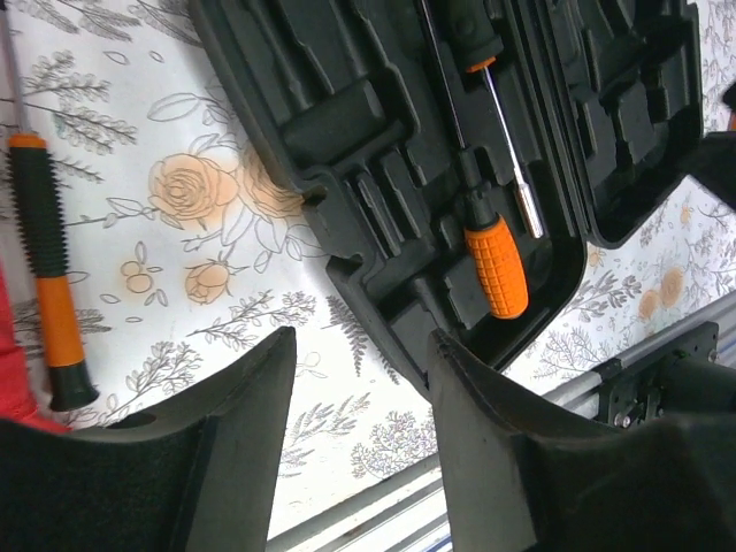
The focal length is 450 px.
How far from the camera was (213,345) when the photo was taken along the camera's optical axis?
194 mm

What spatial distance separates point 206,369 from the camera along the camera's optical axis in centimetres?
19.5

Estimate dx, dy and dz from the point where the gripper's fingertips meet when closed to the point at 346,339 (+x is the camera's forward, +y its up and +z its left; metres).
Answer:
(0.081, -0.011, 0.009)

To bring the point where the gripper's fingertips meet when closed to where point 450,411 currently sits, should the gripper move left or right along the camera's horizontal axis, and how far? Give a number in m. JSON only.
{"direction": "right", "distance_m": 0.023}

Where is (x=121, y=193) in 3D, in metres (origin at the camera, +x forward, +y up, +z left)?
(0.165, 0.033, 0.093)

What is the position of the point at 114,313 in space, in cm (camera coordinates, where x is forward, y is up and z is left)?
(17.1, -1.2, 9.9)

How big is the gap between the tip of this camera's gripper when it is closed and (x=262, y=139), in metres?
0.081

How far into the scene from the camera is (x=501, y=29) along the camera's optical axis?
0.210 metres

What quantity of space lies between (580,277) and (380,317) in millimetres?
142

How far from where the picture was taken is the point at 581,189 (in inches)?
10.31

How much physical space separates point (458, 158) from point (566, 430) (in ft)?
0.555

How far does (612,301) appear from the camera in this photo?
36.1 centimetres

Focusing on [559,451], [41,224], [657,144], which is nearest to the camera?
[559,451]

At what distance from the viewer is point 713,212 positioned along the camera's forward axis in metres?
0.432

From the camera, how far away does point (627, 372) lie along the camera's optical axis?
38.4cm

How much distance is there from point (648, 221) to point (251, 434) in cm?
38.6

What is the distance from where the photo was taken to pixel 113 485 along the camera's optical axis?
49mm

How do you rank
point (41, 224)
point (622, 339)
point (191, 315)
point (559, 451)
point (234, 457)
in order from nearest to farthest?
point (559, 451)
point (234, 457)
point (41, 224)
point (191, 315)
point (622, 339)

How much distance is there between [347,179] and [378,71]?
4.8 cm

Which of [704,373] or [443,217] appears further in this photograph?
[704,373]

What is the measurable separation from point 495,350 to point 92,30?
9.14 inches

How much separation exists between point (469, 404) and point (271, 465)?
0.055 meters

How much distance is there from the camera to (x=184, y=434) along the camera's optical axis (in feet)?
0.215

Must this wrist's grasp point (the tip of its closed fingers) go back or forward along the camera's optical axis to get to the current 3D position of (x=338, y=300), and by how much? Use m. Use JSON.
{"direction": "forward", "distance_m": 0.074}

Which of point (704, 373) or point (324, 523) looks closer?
point (324, 523)

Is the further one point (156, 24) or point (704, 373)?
point (704, 373)

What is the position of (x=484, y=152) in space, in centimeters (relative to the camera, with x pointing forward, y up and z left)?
(22.4, 6.5, -5.7)
